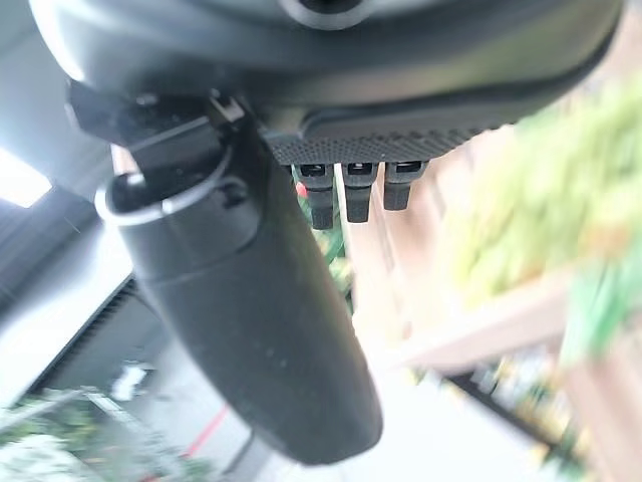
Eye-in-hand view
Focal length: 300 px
| nearer to lens (the spot at (199, 364) / the spot at (510, 229)) | the spot at (199, 364) |
| the spot at (234, 394) z-depth | 0.076 meters |
| farther item, the spot at (246, 66) vs the spot at (628, 311) | the spot at (628, 311) |
| point-to-point distance the spot at (246, 66)–the spot at (199, 364) | 0.063 meters |
| depth at the spot at (322, 283) | 0.076 meters |
| the spot at (226, 364) camera distance | 0.072 meters |
